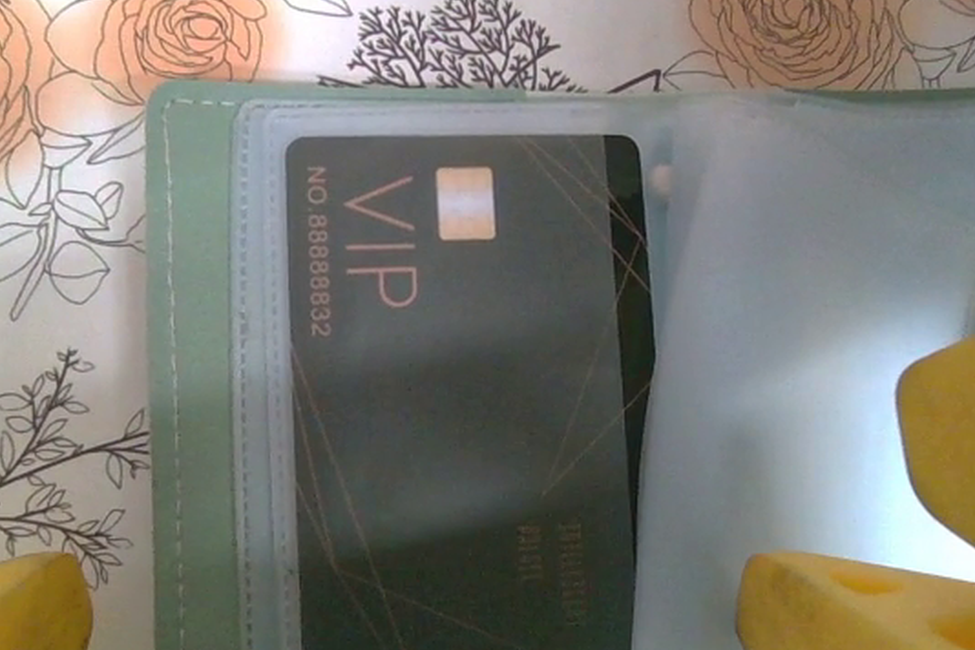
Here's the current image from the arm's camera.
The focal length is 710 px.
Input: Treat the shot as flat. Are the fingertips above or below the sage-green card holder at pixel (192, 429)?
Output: Below.
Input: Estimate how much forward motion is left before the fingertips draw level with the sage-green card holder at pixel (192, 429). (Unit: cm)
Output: About 1.4 cm.
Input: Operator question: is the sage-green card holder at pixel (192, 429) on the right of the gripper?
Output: no
